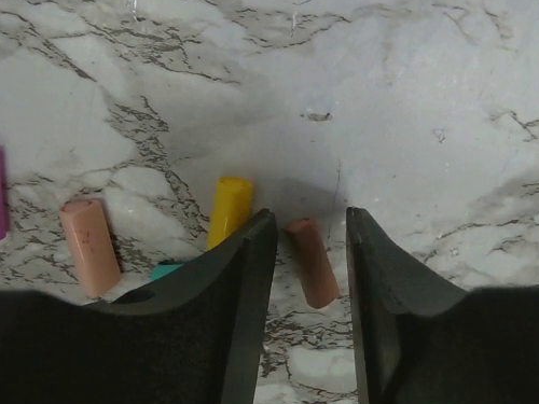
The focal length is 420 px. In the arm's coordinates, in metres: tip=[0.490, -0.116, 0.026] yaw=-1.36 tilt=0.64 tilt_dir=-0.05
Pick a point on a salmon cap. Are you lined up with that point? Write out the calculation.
Salmon cap: pixel (315, 268)
Where the gripper would land if it went straight down: (307, 212)
Error right in the picture: about 0.002 m
Error up in the picture: about -0.020 m
Picture right, in the arm's axes = (cos(yaw), sin(yaw)) = (cos(-1.36), sin(-1.36)) = (0.209, -0.978)
Picture up, in the arm's axes = (-sin(yaw), cos(yaw)) = (0.978, 0.209)
Move = error right * picture right + error up * picture up = 0.002 * (0.209, -0.978) + (-0.020) * (0.978, 0.209) = (-0.019, -0.006) m
New position = tip + move = (0.490, -0.116) + (-0.019, -0.006) = (0.471, -0.122) m
Length of the move = sqrt((-0.019)^2 + (-0.006)^2) = 0.01992 m
Lined up (within 0.02 m)? 0.01992 < 0.02, so yes
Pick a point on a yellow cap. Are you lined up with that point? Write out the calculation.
Yellow cap: pixel (231, 209)
Where the gripper would land if it went straight down: (307, 212)
Error right in the picture: about -0.026 m
Error up in the picture: about 0.006 m
Picture right, in the arm's axes = (cos(yaw), sin(yaw)) = (cos(-1.36), sin(-1.36)) = (0.209, -0.978)
Picture up, in the arm's axes = (-sin(yaw), cos(yaw)) = (0.978, 0.209)
Move = error right * picture right + error up * picture up = -0.026 * (0.209, -0.978) + 0.006 * (0.978, 0.209) = (0.000, 0.027) m
New position = tip + move = (0.490, -0.116) + (0.000, 0.027) = (0.490, -0.089) m
Length of the move = sqrt(0.000^2 + 0.027^2) = 0.027 m
Lined up (within 0.02 m)? 0.027 >= 0.02, so no
